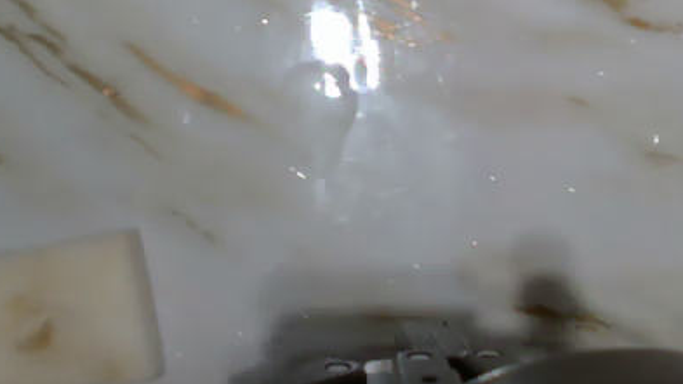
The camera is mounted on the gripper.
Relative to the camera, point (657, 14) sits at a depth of 39 centimetres.
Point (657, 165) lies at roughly 39 centimetres from the camera.
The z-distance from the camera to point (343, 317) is 39 centimetres.
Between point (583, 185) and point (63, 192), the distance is 25 centimetres.
